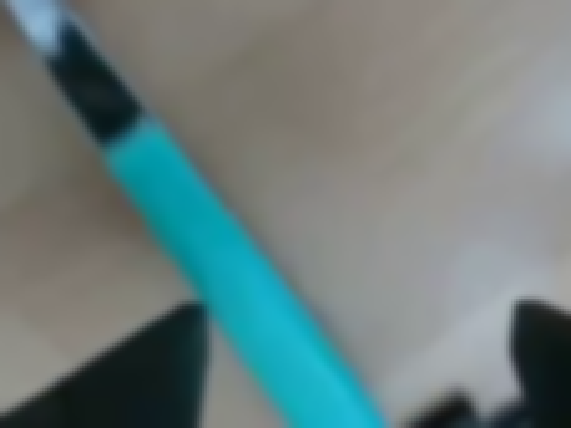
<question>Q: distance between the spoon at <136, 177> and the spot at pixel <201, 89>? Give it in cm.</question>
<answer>1.8</answer>
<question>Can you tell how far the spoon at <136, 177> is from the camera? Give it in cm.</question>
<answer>10.6</answer>
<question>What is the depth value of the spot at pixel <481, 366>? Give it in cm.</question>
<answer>17.6</answer>
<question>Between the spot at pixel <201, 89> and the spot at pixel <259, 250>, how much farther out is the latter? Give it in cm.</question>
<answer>2.2</answer>
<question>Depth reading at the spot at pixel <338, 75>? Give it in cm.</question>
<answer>11.4</answer>
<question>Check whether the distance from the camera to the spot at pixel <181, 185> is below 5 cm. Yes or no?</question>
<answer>No.</answer>
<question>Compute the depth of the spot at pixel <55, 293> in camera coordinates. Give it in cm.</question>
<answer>11.9</answer>
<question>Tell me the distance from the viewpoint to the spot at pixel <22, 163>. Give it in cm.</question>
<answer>10.5</answer>
